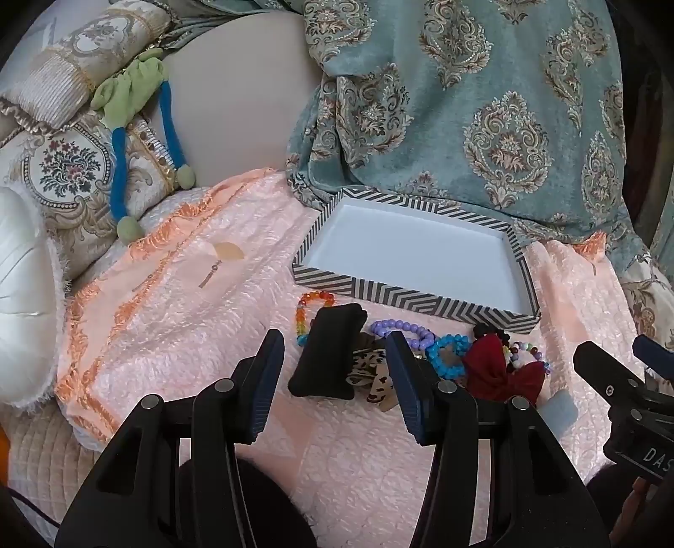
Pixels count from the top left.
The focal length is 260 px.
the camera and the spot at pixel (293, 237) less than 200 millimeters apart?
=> No.
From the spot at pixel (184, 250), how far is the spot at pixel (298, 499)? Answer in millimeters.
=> 398 millimeters.
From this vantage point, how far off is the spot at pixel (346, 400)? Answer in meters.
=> 0.223 meters.
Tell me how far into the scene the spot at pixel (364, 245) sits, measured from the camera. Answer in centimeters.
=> 39.7 centimeters.
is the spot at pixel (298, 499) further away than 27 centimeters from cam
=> No.
